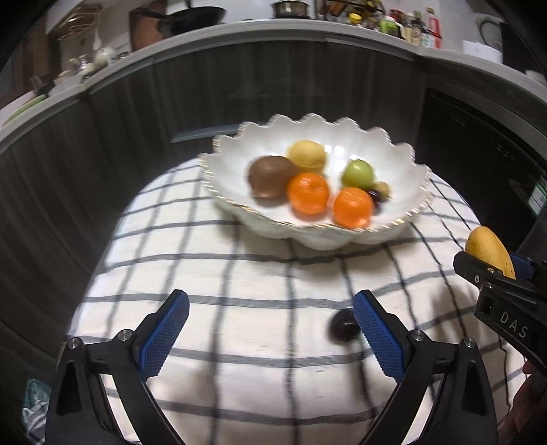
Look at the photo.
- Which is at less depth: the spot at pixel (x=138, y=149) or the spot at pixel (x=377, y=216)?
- The spot at pixel (x=377, y=216).
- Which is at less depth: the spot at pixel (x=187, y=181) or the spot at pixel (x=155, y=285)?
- The spot at pixel (x=155, y=285).
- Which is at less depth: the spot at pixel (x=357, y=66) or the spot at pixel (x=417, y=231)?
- The spot at pixel (x=417, y=231).
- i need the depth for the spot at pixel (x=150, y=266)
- 21 centimetres.
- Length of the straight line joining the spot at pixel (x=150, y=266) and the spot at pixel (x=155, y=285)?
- 3 centimetres.
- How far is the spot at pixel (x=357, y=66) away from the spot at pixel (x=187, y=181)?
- 68 centimetres.
